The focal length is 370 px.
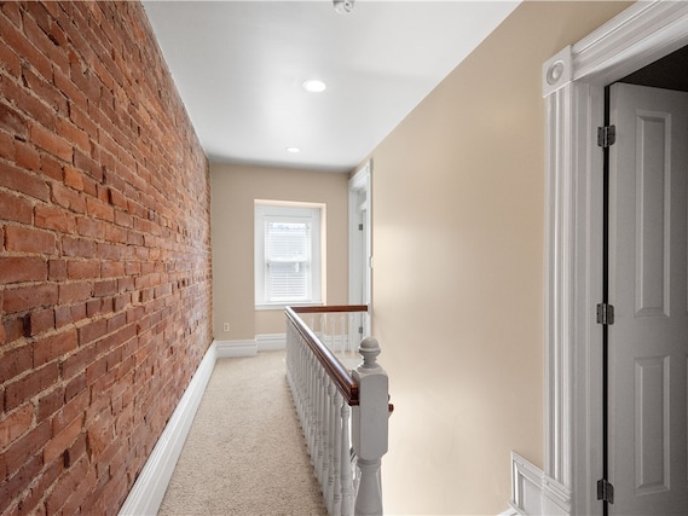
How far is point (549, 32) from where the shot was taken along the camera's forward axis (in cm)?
169

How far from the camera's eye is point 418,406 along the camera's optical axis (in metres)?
3.00

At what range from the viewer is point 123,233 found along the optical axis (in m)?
1.60

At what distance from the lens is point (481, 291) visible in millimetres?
2188

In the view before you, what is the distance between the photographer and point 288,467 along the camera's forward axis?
2.19 meters

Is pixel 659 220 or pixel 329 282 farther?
pixel 329 282

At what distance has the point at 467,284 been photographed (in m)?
2.35

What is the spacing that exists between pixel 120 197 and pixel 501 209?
1.86 meters

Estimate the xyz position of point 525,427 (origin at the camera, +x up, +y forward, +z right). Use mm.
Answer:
(-843, 1804, 906)

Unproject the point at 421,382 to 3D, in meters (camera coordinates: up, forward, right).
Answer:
(-1.01, 2.98, 0.63)

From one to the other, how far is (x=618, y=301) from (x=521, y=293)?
0.41 meters

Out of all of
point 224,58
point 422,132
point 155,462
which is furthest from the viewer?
point 422,132

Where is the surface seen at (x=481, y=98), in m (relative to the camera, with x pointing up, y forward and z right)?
(0.96, 2.18, 0.83)

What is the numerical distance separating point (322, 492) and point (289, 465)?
1.12 feet

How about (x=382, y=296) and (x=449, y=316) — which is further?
(x=382, y=296)

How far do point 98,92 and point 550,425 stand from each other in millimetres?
2273

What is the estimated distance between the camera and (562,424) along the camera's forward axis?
1562 mm

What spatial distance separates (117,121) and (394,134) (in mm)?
2583

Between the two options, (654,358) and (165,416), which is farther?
(165,416)

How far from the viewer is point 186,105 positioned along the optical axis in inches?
124

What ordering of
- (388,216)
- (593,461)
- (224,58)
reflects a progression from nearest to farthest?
(593,461), (224,58), (388,216)

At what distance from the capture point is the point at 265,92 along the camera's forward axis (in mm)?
2873

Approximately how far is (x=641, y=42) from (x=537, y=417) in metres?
1.60
